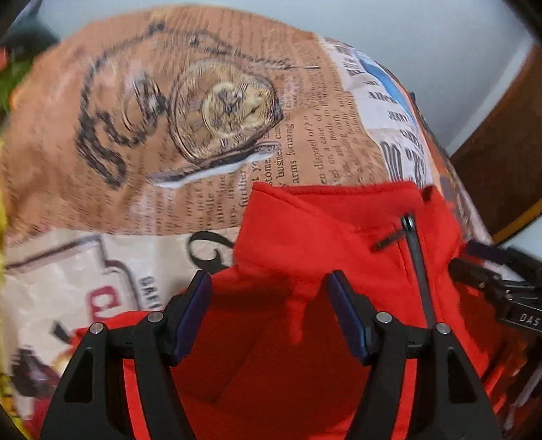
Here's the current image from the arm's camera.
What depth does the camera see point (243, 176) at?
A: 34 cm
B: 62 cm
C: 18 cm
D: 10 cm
C
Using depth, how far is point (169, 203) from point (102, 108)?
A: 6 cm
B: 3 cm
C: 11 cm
C
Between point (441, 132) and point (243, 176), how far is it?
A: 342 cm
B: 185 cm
B
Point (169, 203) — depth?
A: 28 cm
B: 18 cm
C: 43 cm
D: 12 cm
B
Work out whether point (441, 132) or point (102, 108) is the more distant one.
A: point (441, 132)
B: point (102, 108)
A
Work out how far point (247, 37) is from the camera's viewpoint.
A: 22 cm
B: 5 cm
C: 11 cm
A
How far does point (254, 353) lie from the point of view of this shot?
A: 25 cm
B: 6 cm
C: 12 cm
C
